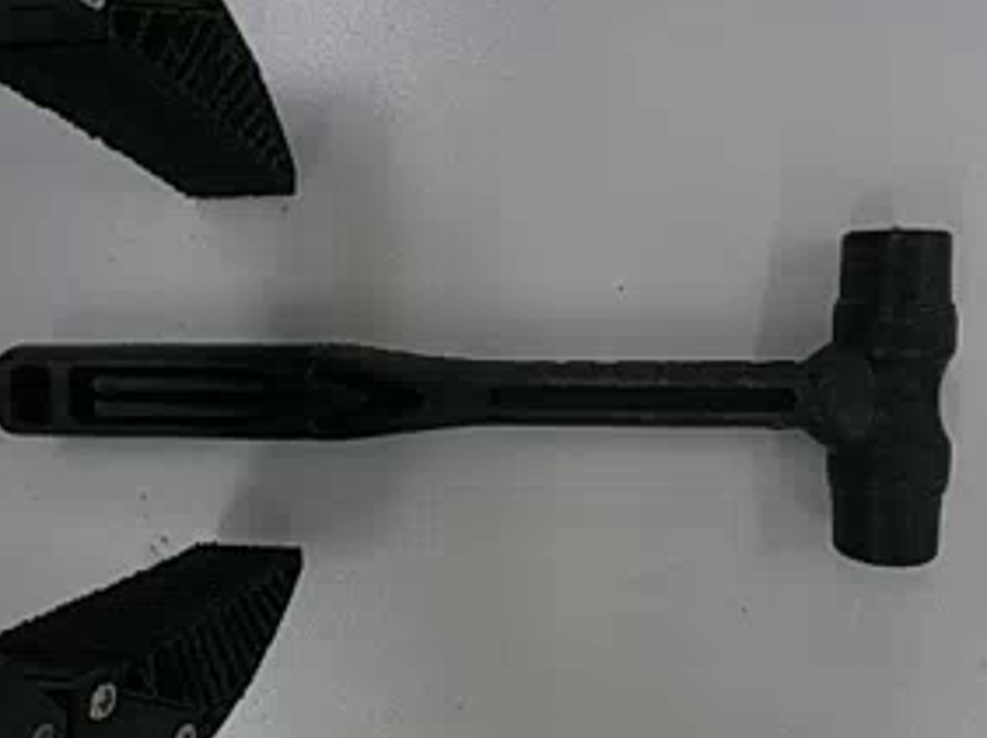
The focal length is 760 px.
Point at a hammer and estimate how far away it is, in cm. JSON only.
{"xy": [330, 393], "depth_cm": 15.8}
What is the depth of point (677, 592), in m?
0.181
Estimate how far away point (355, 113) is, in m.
0.169
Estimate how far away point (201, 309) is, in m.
0.175
